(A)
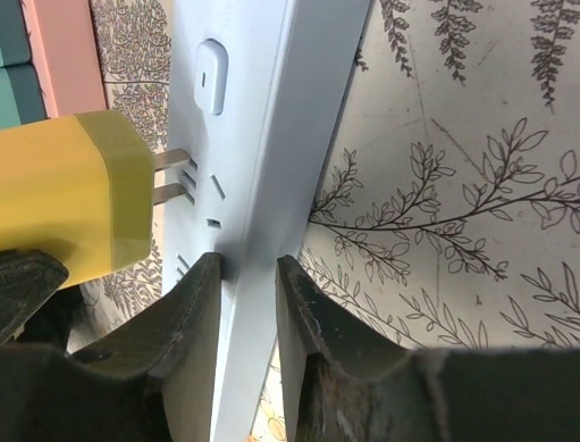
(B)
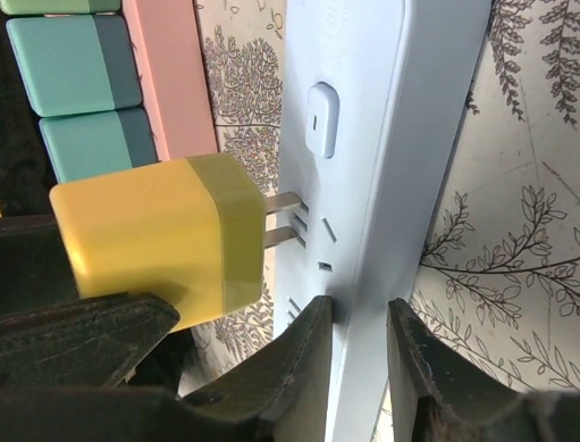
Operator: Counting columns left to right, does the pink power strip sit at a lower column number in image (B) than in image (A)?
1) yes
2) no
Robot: 2
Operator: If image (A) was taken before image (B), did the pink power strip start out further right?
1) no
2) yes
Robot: 1
